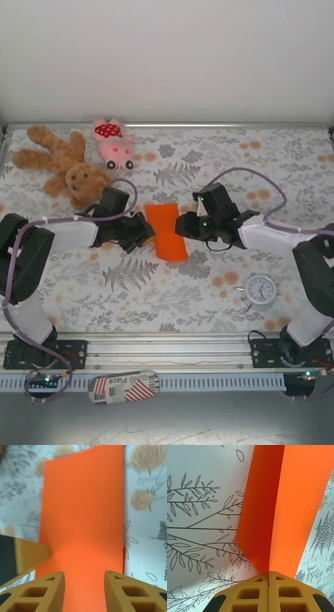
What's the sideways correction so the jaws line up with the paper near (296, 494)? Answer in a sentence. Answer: That's 2.1cm right.
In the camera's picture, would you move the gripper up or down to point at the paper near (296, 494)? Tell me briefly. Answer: In the picture, up.
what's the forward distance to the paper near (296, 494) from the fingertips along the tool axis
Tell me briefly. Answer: Approximately 4.2cm.
